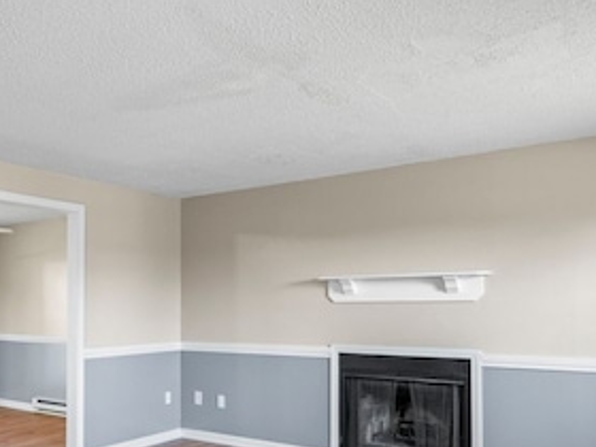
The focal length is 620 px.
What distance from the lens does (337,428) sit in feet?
16.5

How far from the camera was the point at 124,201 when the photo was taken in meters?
5.47

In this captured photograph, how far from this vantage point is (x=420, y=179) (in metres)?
5.04

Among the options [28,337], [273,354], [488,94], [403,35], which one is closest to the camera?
[403,35]

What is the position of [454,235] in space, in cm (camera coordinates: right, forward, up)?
(111, 488, -12)

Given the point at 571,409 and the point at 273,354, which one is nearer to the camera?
the point at 571,409

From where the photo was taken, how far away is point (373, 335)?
5.04 meters

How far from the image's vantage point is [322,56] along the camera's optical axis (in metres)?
2.86

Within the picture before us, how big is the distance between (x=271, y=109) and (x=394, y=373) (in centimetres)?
242

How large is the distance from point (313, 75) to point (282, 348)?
2922 millimetres

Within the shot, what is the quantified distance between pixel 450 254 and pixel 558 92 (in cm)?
160

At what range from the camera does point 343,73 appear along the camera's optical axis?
10.1ft

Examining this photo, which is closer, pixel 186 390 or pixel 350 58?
pixel 350 58

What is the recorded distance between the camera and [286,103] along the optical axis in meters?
3.45

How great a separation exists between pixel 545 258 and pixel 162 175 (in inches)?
113

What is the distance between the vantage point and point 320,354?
5.22 meters

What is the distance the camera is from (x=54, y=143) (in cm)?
394

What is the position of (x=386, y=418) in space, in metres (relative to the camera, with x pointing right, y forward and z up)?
(0.68, 4.94, -1.56)

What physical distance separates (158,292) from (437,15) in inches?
153

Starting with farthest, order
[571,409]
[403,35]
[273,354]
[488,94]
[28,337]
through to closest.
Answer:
[28,337], [273,354], [571,409], [488,94], [403,35]

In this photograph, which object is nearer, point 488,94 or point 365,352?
point 488,94

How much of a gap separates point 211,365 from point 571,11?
4127mm

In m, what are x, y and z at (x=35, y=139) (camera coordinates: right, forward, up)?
(-1.69, 3.82, 0.54)
